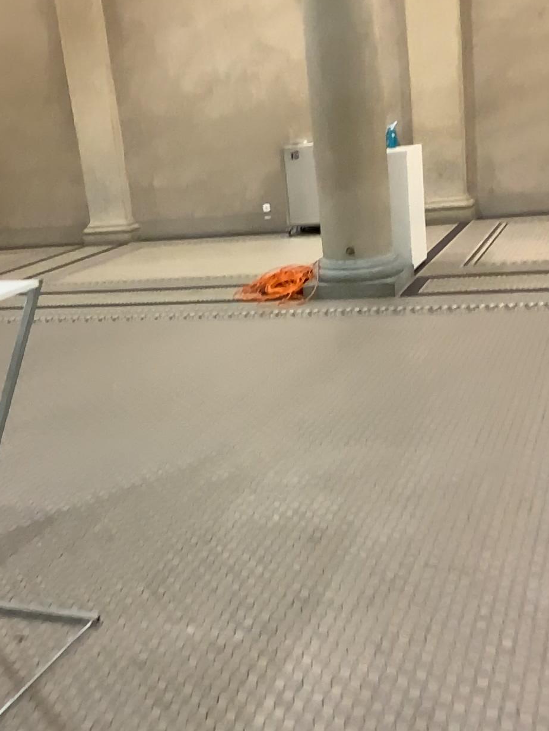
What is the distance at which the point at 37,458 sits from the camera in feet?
14.4

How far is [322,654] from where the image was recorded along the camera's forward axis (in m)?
2.65

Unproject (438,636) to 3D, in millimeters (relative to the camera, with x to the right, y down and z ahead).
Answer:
(460, 764, 2682)

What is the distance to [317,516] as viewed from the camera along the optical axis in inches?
138

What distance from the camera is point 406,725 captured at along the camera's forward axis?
7.58ft

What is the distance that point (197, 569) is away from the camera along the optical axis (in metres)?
3.19

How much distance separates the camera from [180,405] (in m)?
4.86

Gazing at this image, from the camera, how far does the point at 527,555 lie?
10.1 ft

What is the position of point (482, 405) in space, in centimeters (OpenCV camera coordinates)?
(99, 19, 454)

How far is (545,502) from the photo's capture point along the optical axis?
136 inches

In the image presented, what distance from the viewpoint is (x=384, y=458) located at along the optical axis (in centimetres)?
399

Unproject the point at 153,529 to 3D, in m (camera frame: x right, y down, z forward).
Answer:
(-0.45, 0.62, 3.52)
